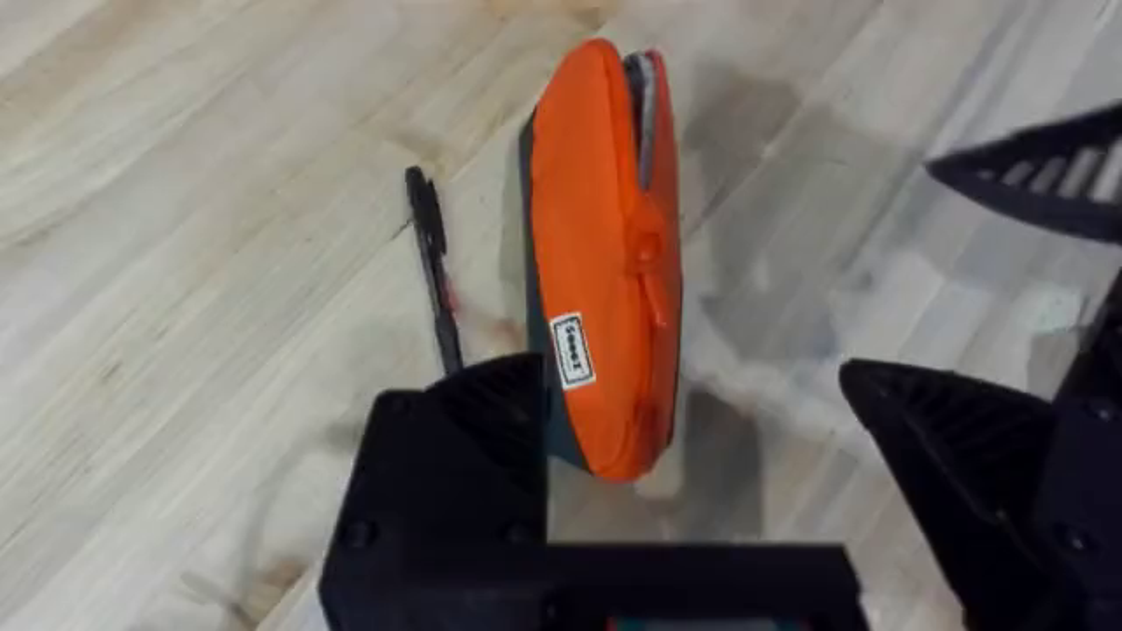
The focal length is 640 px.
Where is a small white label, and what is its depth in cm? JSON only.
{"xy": [570, 351], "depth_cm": 32.3}
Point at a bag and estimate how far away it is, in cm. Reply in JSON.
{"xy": [603, 246], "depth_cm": 29.9}
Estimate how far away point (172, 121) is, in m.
0.372
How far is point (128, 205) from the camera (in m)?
0.357
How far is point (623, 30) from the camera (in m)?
0.432
